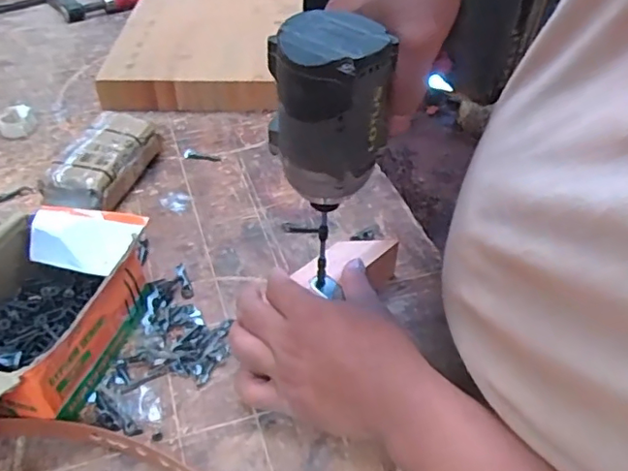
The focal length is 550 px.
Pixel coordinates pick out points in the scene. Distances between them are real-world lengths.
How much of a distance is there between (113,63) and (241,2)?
262 mm

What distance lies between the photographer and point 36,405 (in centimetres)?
34.9

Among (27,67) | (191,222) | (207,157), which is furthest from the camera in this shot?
(27,67)

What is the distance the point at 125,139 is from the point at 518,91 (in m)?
0.403

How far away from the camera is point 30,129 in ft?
2.112

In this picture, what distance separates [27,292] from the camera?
0.425m

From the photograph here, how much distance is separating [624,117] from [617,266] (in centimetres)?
5.3

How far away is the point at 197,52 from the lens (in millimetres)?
718

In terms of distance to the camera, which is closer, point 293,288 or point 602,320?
point 602,320

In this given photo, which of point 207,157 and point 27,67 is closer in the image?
point 207,157

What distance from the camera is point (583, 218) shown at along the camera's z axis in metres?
0.197

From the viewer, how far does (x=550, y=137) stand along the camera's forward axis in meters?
0.243

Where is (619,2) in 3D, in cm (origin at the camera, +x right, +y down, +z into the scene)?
(11.5, -8.8, 20.9)

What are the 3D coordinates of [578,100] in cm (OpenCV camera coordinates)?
(11.1, -5.7, 23.3)

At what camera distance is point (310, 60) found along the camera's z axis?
26.6 cm

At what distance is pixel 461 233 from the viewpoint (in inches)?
12.76

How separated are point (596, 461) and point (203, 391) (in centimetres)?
26.1

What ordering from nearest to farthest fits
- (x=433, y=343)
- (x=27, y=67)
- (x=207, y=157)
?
(x=433, y=343) → (x=207, y=157) → (x=27, y=67)

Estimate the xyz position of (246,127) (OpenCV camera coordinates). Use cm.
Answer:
(-8.1, -13.0, 66.8)

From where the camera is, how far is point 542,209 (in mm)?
227

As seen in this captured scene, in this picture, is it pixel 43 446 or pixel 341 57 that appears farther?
pixel 43 446

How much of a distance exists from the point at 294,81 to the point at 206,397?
23.4 centimetres

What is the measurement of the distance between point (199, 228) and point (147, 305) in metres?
0.109
